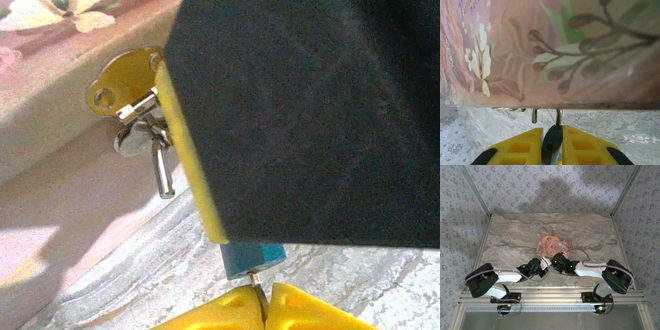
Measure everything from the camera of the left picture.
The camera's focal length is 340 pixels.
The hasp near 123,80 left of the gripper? yep
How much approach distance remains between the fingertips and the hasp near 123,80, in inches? 0.6 in forward.
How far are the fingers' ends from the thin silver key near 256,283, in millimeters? About 8 mm from the thin silver key near 256,283.
